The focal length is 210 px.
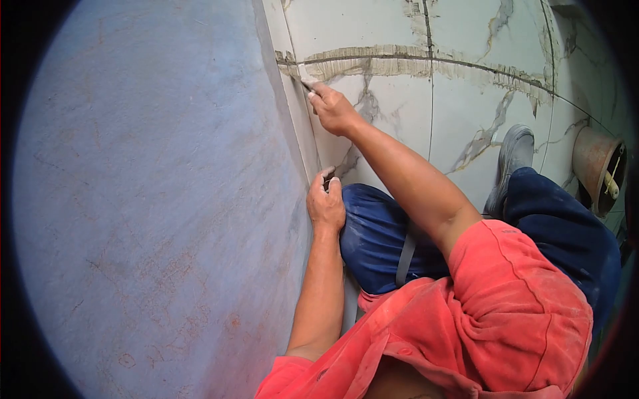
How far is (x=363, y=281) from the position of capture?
427 mm

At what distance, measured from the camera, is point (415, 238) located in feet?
1.207

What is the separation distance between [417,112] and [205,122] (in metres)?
0.403

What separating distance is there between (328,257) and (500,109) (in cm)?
51.4

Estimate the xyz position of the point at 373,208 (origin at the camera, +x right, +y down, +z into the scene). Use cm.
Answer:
(8.9, 2.2, 38.6)

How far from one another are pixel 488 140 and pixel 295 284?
0.540 meters

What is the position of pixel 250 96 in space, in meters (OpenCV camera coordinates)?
(-0.106, -0.140, 0.245)

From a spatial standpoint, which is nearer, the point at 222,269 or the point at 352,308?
the point at 222,269

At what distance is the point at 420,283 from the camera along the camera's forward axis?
27.8 cm

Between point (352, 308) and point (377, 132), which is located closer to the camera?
point (377, 132)

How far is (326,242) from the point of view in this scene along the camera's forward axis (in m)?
0.360

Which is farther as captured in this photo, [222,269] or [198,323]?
[222,269]

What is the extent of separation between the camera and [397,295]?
0.851ft

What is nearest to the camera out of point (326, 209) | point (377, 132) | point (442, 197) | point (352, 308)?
point (442, 197)

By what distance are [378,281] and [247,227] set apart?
29.4 centimetres

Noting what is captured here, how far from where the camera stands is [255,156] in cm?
26.4

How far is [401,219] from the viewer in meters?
0.383

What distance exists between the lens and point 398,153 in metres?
0.303

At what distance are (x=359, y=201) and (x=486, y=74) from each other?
0.417 metres

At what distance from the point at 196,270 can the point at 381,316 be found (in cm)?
22.5

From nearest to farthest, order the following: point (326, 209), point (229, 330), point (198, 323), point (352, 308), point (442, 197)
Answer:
point (198, 323), point (229, 330), point (442, 197), point (326, 209), point (352, 308)

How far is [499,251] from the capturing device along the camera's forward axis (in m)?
0.154

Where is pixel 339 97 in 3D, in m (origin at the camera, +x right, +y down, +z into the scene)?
(0.021, -0.181, 0.340)
